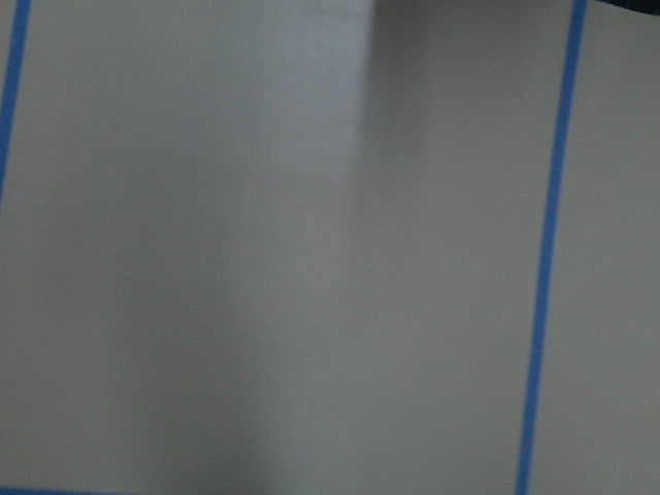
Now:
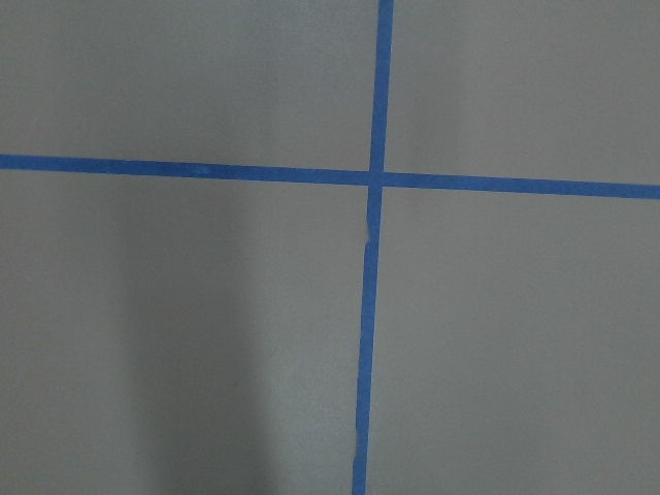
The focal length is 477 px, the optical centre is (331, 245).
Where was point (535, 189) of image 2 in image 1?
out of view
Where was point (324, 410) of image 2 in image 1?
out of view
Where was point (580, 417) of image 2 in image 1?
out of view
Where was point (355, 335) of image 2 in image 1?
out of view
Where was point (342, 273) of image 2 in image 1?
out of view
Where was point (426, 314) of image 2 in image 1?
out of view
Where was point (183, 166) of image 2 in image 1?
out of view
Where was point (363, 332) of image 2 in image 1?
out of view
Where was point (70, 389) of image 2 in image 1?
out of view
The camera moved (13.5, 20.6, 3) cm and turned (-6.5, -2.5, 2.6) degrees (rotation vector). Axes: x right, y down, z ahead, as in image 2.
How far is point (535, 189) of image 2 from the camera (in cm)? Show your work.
In image 1: out of view, so can't triangulate
Depth by eye ≈ 33.8 cm
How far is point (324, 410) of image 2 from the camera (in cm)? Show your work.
In image 1: out of view, so can't triangulate
Depth by eye ≈ 34.6 cm
